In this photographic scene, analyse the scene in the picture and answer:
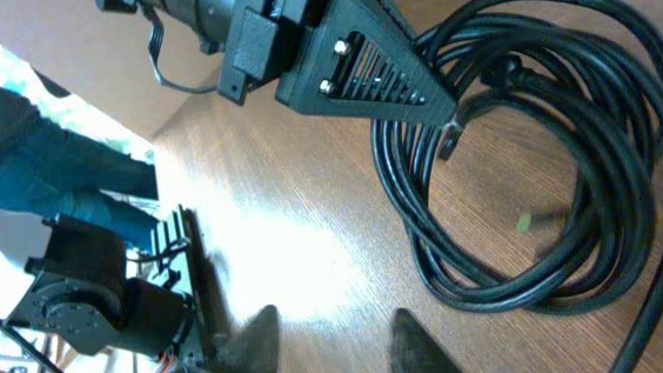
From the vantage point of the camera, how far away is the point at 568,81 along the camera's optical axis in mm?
168

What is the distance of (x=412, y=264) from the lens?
0.29 m

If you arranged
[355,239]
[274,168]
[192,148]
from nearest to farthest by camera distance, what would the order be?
[355,239] < [274,168] < [192,148]

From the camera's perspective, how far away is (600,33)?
302 millimetres

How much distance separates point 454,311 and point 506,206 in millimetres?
84

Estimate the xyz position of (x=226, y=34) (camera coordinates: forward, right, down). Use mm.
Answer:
(189, -52, -75)

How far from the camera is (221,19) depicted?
0.602 feet

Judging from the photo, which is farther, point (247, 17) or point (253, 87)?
point (253, 87)

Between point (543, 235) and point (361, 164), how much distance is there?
0.19 metres

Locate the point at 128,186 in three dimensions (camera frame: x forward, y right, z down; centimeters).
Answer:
(141.6, -74.7, 0.0)

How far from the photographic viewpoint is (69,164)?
1242 millimetres

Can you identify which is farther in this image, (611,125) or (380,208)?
(380,208)

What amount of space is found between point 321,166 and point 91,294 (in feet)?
0.79

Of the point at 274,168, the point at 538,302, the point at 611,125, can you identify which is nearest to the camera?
the point at 611,125

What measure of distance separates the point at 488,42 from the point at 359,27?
59mm

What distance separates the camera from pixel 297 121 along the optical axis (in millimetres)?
504

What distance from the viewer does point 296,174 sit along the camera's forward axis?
445 millimetres

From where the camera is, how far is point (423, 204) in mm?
204

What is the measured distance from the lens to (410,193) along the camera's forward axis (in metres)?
0.20

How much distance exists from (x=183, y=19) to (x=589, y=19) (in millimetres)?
323

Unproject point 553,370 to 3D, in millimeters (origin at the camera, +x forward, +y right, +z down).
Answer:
(208, 123, 102)

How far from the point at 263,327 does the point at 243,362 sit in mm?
16

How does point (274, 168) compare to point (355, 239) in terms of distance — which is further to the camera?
point (274, 168)
